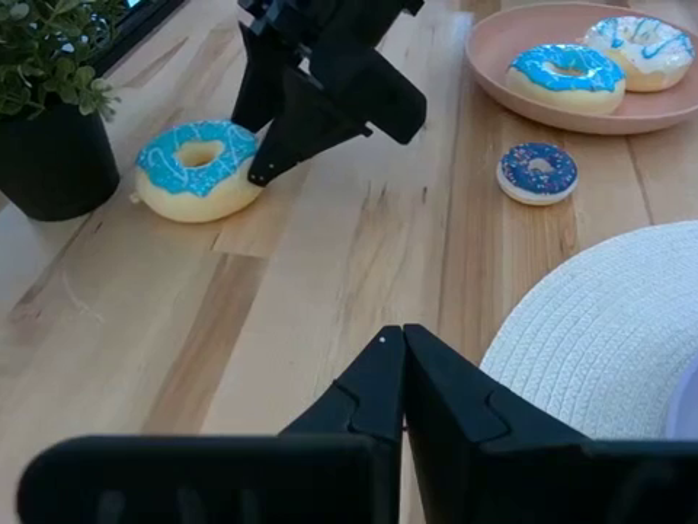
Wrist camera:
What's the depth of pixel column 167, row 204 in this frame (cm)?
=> Its depth is about 28.4 cm.
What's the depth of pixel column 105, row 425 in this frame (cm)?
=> Its depth is about 21.1 cm.
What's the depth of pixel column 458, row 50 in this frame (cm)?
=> Its depth is about 43.2 cm.
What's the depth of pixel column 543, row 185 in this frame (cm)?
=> Its depth is about 28.0 cm.
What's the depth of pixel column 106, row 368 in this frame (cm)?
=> Its depth is about 23.0 cm.
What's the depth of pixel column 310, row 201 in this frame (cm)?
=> Its depth is about 30.3 cm.
